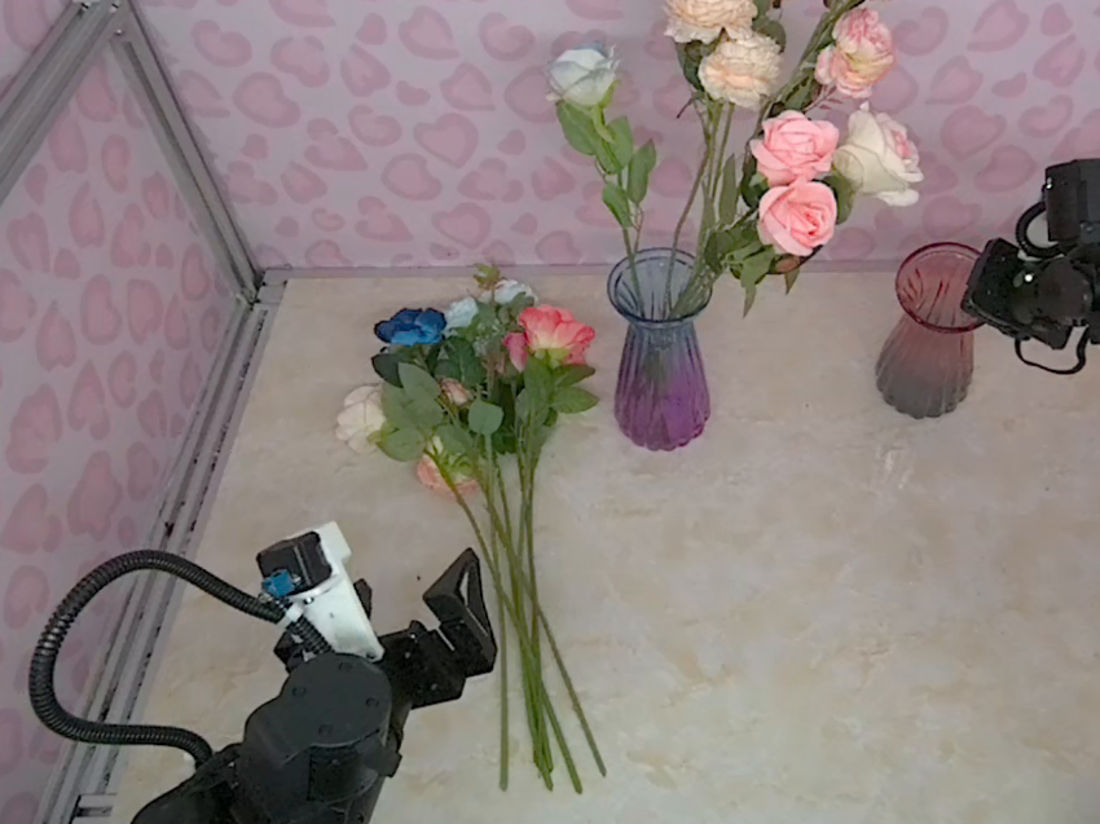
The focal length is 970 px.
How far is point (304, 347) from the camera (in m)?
1.18
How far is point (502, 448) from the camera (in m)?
1.03
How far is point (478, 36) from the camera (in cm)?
102.5
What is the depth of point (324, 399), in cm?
112.4
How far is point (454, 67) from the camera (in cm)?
104.8
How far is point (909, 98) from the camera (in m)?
1.09
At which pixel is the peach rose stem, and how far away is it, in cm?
(713, 25), 78.6 cm
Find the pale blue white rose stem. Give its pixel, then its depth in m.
(583, 82), 0.849 m
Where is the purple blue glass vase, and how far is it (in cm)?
(663, 291), 96.1 cm
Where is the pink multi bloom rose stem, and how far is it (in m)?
(852, 51), 0.767 m
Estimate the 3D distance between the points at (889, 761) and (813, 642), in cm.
12.2
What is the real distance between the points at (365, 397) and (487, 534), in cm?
21.2
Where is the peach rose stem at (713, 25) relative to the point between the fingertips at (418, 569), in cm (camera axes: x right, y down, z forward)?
22.1, -42.6, 7.5
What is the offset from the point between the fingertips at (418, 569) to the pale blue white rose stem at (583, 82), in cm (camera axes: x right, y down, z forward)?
11.0, -39.7, 13.8
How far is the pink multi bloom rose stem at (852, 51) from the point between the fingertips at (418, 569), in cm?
52.0
